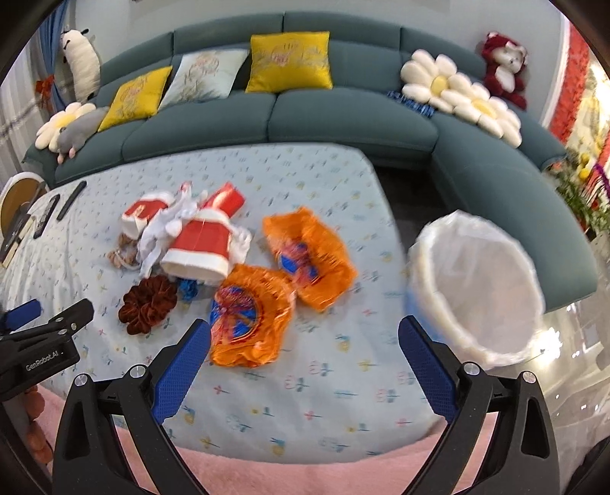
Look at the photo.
the white-lined trash bin seen at column 478, row 289 to the teal sofa seen at column 343, row 114 dist ... 766 mm
lens-to-dark red scrunchie seen at column 149, row 302 distance ... 238 mm
distance the dark red scrunchie seen at column 149, row 302 to point column 341, row 224 ... 289 mm
the teal sofa seen at column 343, row 114 depth value ... 793 mm
3D distance between point column 457, row 263 and point column 192, row 247 ... 448 mm
